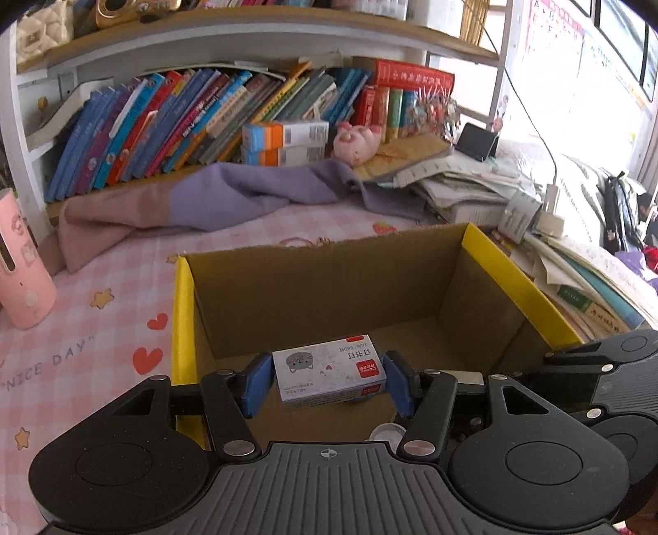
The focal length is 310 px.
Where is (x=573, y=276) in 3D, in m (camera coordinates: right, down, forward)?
(0.345, -0.011, 0.336)

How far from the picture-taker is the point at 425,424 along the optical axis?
69 millimetres

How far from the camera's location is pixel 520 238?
40.8cm

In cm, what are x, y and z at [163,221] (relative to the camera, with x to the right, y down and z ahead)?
(-23.7, -8.9, 38.3)

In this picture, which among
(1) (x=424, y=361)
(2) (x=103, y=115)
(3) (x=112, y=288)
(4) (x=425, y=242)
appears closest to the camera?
(4) (x=425, y=242)

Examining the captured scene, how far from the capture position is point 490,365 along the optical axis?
0.803 feet

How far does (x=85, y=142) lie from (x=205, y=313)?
46.6 cm

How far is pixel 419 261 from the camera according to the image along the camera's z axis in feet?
0.849

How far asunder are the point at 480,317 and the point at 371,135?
0.392 meters

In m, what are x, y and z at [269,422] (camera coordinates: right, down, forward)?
(-0.049, 0.111, 0.227)

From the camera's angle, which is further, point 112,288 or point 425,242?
point 112,288

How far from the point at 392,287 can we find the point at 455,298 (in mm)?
69

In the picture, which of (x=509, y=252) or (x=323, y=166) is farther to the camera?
(x=323, y=166)

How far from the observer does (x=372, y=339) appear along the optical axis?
29.8cm

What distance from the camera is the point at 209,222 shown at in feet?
1.352

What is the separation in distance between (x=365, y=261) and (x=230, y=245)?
228 millimetres

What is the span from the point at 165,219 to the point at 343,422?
1.154 ft

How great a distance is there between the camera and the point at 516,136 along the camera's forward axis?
0.961 metres

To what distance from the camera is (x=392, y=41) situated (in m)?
0.476

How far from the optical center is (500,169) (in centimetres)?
49.1

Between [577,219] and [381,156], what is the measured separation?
39.09 inches

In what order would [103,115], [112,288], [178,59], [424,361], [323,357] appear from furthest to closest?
[178,59] → [103,115] → [112,288] → [424,361] → [323,357]

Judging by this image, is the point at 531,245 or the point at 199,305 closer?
the point at 199,305
